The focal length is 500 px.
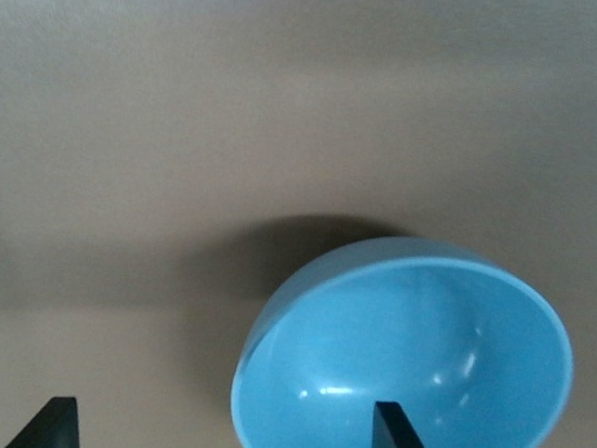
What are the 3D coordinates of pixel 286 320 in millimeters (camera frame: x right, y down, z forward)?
(-6, 45, 232)

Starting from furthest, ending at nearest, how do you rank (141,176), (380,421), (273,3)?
(141,176)
(273,3)
(380,421)

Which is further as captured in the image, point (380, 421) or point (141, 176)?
point (141, 176)

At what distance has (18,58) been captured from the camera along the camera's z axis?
7.34 inches

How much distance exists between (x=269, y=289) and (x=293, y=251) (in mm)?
24

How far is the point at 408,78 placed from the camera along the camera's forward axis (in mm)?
203

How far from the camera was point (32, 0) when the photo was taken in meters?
0.18

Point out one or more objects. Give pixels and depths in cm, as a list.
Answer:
- bowl (408, 362): 24.7 cm

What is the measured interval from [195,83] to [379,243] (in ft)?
0.32

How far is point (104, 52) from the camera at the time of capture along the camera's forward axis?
189 mm

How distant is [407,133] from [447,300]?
0.262 ft

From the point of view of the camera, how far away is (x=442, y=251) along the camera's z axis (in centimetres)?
18.8

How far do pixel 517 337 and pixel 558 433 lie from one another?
12.3 centimetres

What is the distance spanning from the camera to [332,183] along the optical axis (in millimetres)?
220

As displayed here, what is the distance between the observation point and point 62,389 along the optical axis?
0.848 feet

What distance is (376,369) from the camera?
249 mm

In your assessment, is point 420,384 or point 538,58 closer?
point 538,58

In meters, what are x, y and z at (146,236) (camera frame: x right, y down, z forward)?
(-0.069, 0.006, 0.223)
